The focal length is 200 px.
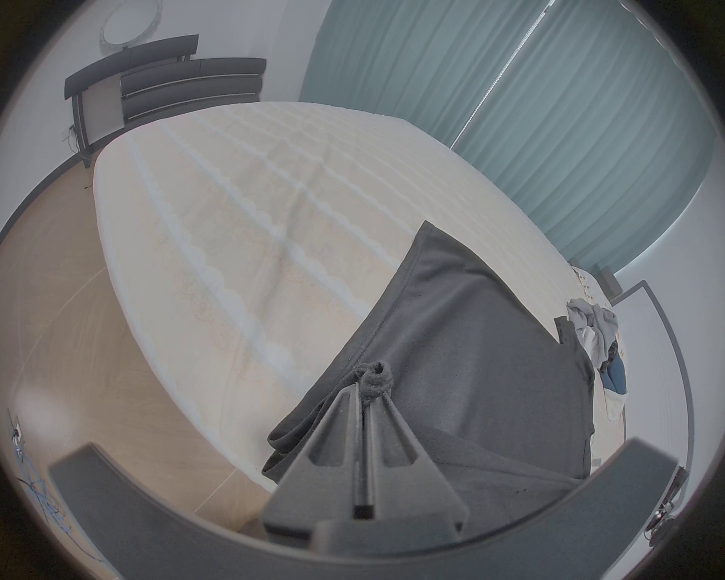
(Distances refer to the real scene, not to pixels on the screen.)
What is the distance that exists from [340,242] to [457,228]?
247 mm

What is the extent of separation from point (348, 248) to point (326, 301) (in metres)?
0.068

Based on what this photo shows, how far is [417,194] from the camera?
13.61 inches

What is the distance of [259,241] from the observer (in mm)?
168

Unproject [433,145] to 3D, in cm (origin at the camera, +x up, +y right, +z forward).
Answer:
(69.4, 35.0, 78.3)

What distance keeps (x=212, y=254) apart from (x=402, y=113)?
1.778 m

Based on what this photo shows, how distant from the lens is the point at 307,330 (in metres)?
0.145

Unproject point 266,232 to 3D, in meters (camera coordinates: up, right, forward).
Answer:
(0.055, -0.092, 0.175)

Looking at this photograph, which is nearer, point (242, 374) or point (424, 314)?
point (242, 374)

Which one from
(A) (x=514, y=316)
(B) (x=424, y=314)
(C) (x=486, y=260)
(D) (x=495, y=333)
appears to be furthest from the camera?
(C) (x=486, y=260)

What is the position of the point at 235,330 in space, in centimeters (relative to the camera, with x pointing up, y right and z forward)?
(-2.9, -8.9, 12.4)

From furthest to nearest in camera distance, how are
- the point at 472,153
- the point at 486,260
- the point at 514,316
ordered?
the point at 472,153 → the point at 486,260 → the point at 514,316

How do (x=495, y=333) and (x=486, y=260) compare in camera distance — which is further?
(x=486, y=260)

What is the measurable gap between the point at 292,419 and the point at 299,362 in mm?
39

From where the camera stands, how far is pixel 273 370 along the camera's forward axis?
121mm

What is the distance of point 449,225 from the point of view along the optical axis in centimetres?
32.4

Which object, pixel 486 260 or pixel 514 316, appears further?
pixel 486 260

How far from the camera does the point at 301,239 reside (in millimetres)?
187

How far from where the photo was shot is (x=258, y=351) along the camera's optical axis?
0.124 metres

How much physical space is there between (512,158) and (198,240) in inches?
67.62

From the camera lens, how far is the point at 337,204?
236mm

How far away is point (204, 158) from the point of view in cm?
19.5

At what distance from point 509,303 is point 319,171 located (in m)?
0.358
